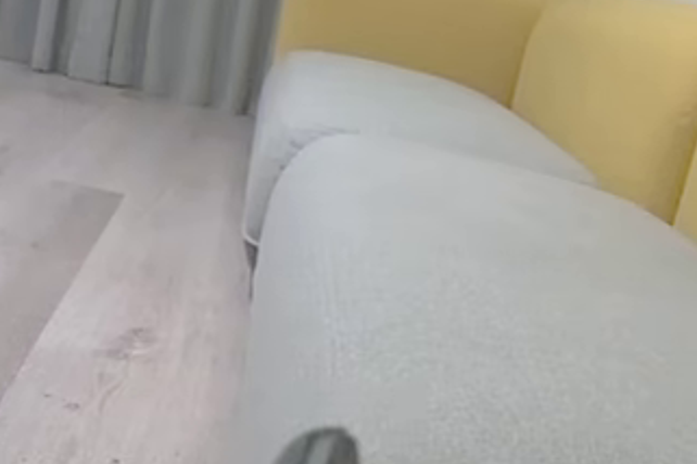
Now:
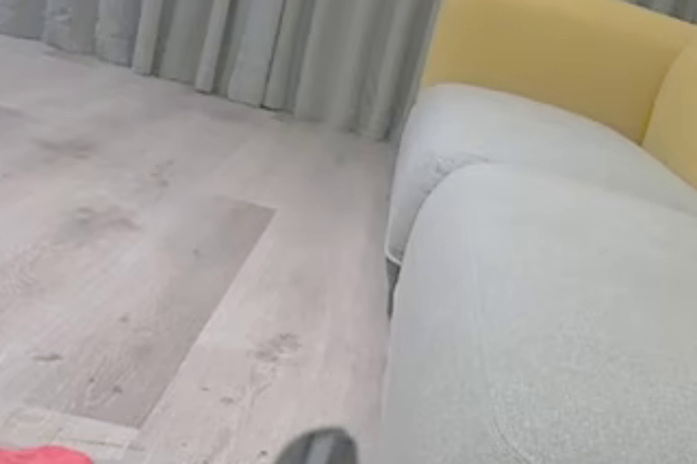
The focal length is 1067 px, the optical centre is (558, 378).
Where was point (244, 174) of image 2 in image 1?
[88, 157]
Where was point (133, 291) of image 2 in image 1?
out of view
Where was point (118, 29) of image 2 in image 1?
out of view
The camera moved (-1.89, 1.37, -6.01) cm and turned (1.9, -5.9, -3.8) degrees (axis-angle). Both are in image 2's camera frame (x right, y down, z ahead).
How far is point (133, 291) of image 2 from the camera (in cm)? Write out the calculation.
In image 1: out of view, so can't triangulate
Estimated depth ≈ 161.1 cm
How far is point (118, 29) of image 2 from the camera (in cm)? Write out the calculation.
In image 1: out of view, so can't triangulate
Estimated depth ≈ 335.6 cm
